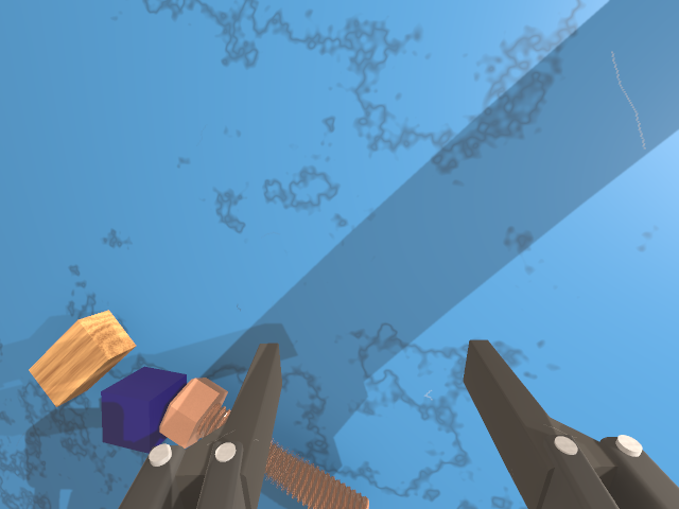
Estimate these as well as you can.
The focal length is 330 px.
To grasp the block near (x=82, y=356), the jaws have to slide left.
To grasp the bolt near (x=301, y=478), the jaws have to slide left.
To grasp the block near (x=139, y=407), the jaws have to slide left.
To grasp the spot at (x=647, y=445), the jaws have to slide right.
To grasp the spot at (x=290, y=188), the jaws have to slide left.
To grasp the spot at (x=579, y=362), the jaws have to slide right.
